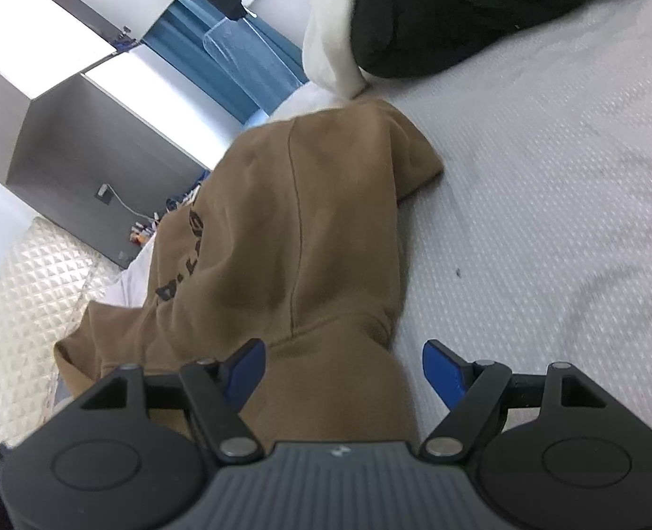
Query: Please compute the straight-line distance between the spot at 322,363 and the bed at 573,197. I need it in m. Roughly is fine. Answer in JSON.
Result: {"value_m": 0.21}
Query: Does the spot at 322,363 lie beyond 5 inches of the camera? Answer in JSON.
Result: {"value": true}
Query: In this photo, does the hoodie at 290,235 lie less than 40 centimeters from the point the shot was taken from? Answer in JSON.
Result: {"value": true}
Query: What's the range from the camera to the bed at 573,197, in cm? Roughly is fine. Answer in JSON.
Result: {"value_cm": 20}
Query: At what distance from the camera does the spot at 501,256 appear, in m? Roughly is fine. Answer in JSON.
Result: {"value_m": 0.23}
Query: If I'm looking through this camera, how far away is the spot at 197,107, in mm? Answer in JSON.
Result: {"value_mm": 1853}
